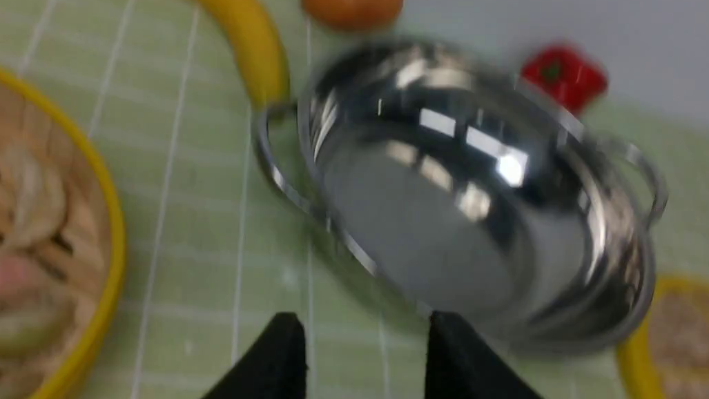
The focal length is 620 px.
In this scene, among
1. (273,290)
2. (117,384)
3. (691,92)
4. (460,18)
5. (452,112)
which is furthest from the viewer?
(691,92)

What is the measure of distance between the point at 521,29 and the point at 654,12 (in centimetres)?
12.1

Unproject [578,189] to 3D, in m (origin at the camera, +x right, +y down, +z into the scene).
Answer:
(0.166, -0.007, 0.463)

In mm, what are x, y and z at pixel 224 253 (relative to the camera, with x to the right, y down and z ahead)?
(-73, 30, 349)

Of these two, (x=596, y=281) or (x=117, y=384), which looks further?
(x=596, y=281)

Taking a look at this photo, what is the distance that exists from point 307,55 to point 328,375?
26.3cm

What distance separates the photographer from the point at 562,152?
471 mm

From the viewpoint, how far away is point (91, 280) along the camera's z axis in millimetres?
306

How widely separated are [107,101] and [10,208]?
0.090 meters

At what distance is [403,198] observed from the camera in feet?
1.406

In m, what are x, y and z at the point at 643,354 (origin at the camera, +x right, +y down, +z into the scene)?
(0.198, 0.106, 0.428)

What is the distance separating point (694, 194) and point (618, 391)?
1.047 ft

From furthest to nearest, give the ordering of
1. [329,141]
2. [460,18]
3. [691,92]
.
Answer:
[691,92] > [460,18] > [329,141]

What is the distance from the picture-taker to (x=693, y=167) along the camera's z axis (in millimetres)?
676

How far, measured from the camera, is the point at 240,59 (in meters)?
0.431

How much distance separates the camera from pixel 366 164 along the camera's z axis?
1.401ft

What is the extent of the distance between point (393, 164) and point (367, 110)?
4.3 centimetres

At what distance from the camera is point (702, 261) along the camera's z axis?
22.90 inches

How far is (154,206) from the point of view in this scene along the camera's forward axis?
345 mm

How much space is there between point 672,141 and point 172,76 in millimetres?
547

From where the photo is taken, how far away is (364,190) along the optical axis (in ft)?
1.357

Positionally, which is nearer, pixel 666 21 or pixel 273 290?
pixel 273 290

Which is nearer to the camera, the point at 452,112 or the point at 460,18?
the point at 452,112
